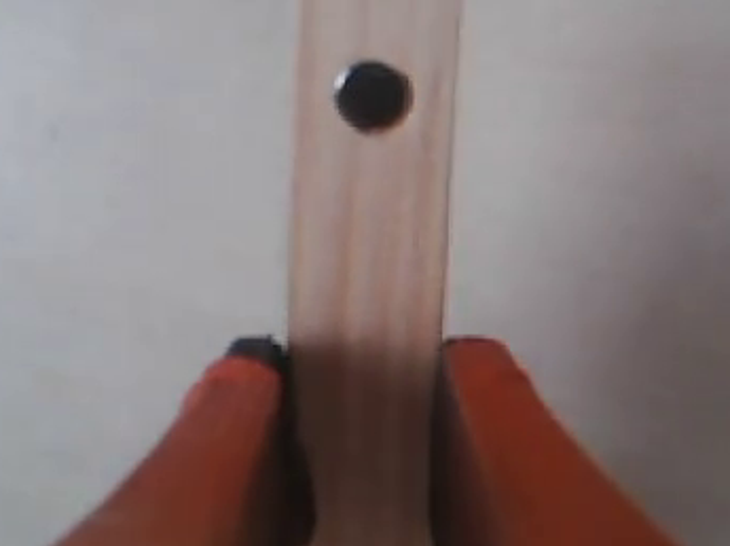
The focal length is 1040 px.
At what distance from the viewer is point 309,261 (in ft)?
0.34

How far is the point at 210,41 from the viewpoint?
0.522 ft

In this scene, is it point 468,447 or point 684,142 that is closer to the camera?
point 468,447

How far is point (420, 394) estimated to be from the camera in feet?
0.35

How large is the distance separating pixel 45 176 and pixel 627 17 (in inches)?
3.72

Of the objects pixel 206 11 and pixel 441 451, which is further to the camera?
pixel 206 11

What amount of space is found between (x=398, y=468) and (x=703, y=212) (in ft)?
0.28

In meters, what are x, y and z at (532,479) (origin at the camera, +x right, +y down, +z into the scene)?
(0.013, 0.016, 0.083)

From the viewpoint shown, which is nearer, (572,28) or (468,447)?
(468,447)

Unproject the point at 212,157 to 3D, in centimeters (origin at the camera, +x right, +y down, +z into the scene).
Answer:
(-2.4, -1.8, 16.4)

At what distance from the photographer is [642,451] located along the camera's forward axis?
165 mm

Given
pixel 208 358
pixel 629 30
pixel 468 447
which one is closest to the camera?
pixel 468 447

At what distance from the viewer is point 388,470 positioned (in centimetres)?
9.5

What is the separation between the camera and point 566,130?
0.508ft

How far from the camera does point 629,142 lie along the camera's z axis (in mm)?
154

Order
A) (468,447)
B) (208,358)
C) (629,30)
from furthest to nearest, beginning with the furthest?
(208,358)
(629,30)
(468,447)

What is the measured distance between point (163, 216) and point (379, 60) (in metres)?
0.08

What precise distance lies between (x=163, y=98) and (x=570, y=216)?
66mm

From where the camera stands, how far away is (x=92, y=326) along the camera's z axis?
17.3cm

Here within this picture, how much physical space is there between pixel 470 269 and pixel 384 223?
0.06 m

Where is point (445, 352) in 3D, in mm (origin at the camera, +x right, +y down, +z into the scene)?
(8, 8, 108)

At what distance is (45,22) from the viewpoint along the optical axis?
0.16 metres

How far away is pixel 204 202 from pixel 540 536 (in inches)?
4.04
